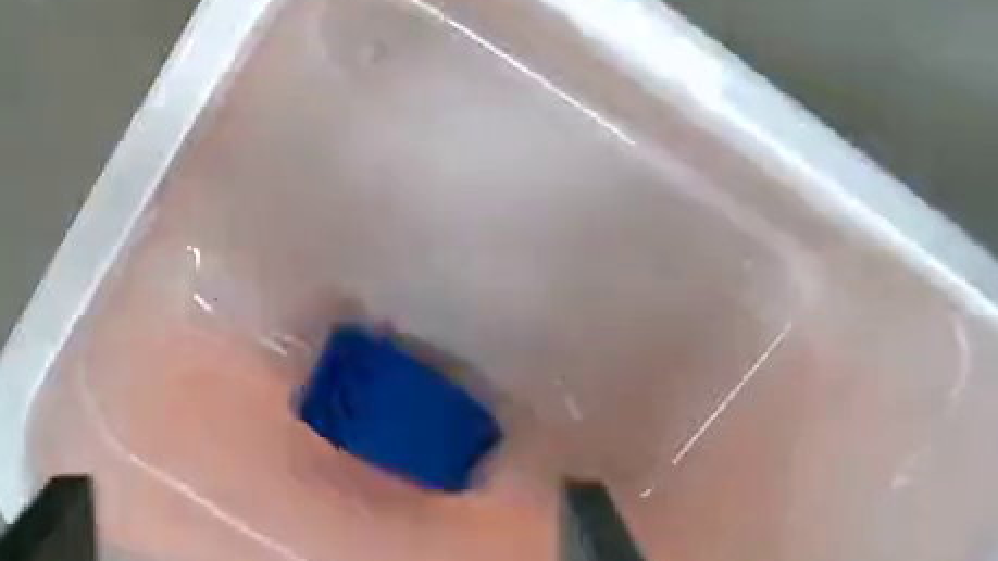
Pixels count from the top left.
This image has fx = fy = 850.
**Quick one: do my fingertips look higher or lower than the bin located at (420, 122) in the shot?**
Lower.

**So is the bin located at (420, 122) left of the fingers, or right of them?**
Right.

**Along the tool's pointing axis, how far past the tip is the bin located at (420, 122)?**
21 centimeters.

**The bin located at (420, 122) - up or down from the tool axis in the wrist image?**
Up.

